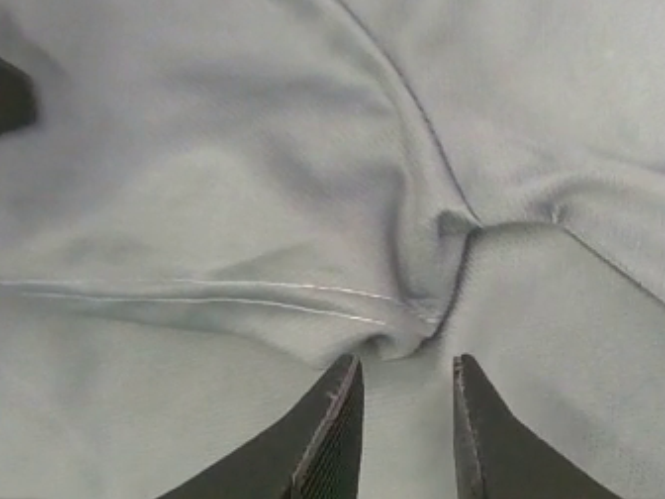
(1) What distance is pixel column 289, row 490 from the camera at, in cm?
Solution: The depth is 8.6 centimeters.
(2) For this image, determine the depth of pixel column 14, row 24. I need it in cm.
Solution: Roughly 24.4 centimeters from the viewpoint.
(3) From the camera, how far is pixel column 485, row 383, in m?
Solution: Roughly 0.123 meters from the viewpoint.
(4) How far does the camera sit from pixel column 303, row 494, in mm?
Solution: Close to 92 millimeters.
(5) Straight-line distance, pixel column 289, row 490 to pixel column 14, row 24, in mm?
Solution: It comes to 203 millimeters.
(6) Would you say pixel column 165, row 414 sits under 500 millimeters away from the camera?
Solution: yes
